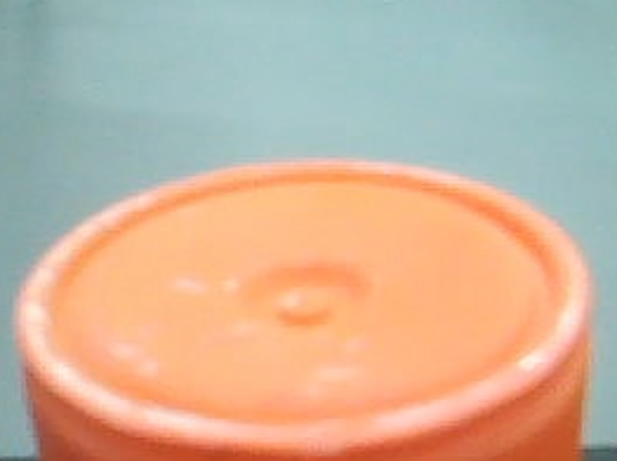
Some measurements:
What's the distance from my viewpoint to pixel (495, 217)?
~9.8 cm.
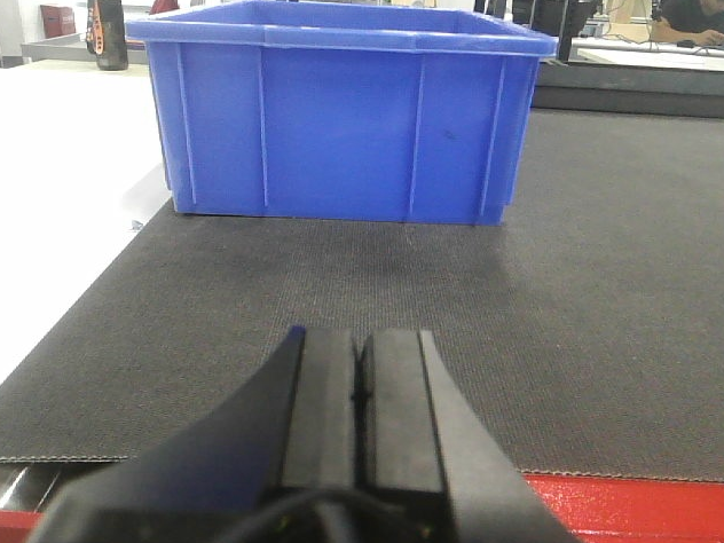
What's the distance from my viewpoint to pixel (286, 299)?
~39.8 cm.
